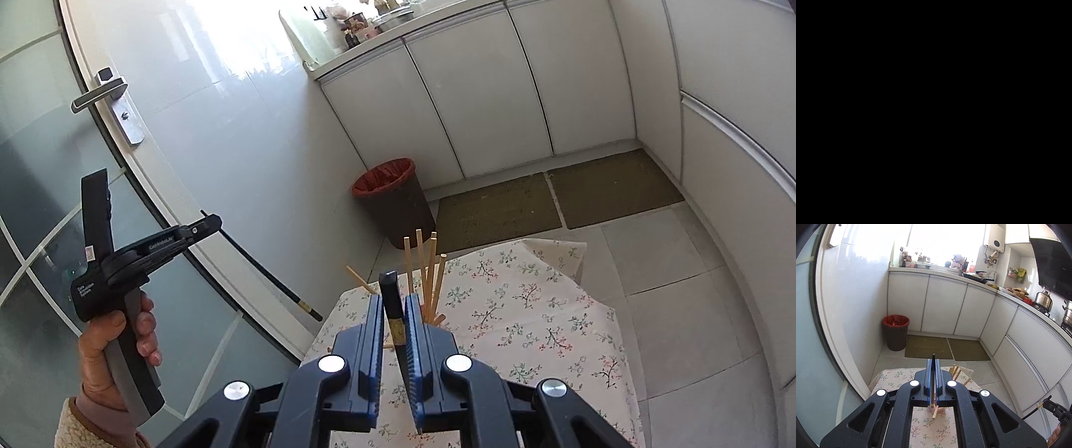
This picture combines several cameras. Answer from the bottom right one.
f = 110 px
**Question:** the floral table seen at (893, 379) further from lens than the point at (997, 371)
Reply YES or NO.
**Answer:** NO

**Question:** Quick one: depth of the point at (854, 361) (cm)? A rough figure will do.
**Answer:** ~30 centimetres

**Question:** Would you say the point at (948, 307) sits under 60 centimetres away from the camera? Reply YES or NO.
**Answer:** NO

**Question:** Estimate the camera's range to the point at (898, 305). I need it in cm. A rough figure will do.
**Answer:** ~103 centimetres

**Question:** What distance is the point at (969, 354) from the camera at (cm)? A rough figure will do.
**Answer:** ~118 centimetres

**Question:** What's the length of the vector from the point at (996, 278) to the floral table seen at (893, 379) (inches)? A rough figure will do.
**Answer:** ~74 inches

